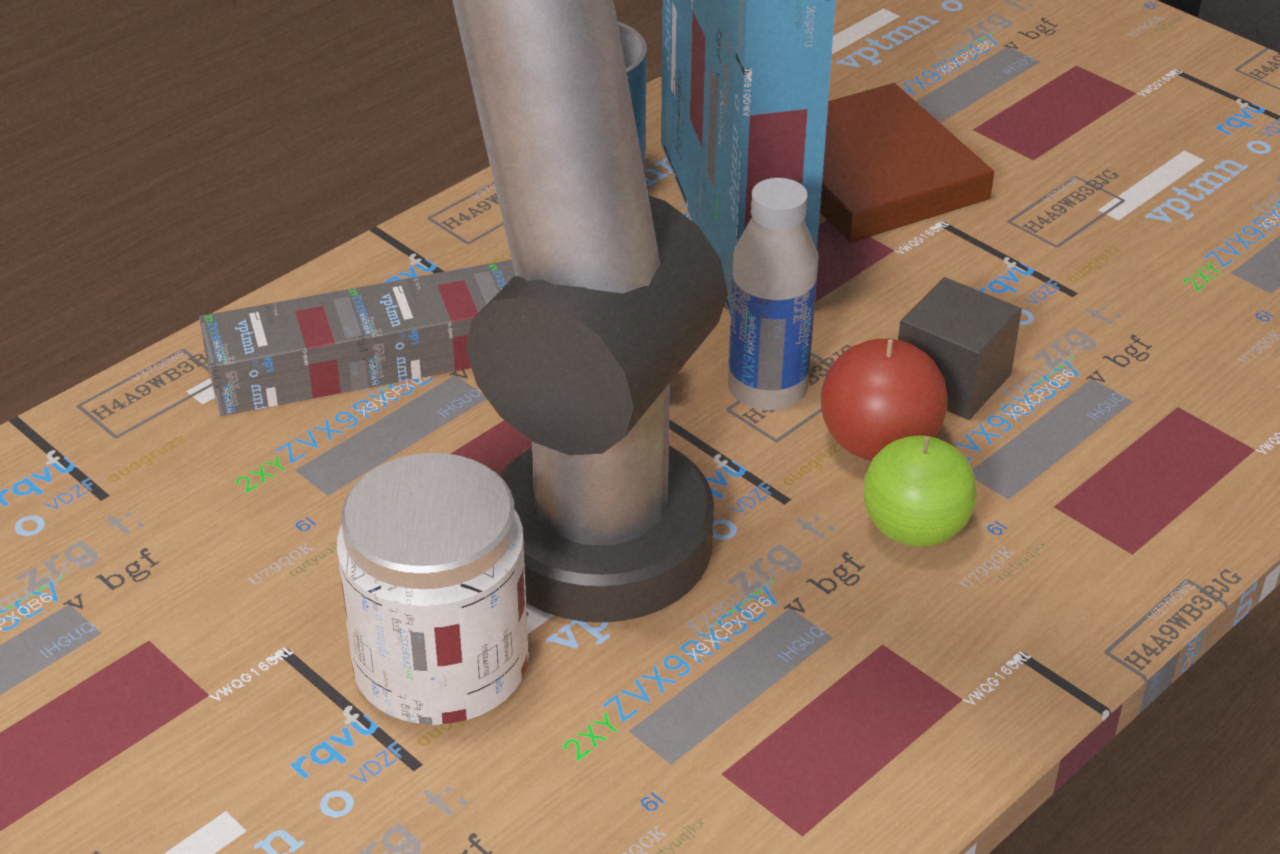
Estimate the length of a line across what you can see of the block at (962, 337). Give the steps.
Physical size ~ 7.0 cm
Endpoints: (923, 298), (1005, 380)
Size in the image = sqrt((1005 - 923)**2 + (380 - 298)**2) = 116 px
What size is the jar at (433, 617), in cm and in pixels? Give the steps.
Physical size ~ 13.2 cm
Endpoints: (424, 453), (440, 723)
Size in the image = sqrt((440 - 424)**2 + (723 - 453)**2) = 270 px
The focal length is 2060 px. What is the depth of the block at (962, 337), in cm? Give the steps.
Depth = focal length * physical size / size in the image = 2060 * 7.0 / 116 = 124.3 cm
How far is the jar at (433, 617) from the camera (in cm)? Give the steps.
Depth = focal length * physical size / size in the image = 2060 * 13.2 / 270 = 100.7 cm
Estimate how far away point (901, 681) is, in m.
1.035
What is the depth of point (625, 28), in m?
1.308
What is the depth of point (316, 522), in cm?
111.9
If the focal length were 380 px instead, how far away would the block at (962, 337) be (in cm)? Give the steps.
Depth = focal length * physical size / size in the image = 380 * 7.0 / 116 = 22.9 cm
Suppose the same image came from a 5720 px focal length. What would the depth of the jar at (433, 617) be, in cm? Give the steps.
Depth = focal length * physical size / size in the image = 5720 * 13.2 / 270 = 279.6 cm
